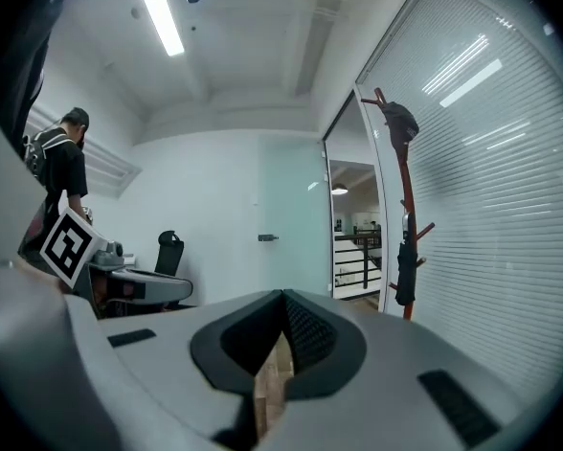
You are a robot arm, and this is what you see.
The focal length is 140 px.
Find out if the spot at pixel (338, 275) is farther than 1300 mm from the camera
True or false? True
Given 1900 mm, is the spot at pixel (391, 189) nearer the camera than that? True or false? True
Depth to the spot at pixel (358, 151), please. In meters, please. Approx. 2.05 m
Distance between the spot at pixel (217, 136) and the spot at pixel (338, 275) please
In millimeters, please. Approx. 2772 mm
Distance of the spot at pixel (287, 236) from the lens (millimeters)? Approx. 1704 mm
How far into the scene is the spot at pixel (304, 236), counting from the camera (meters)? Approx. 1.73 m
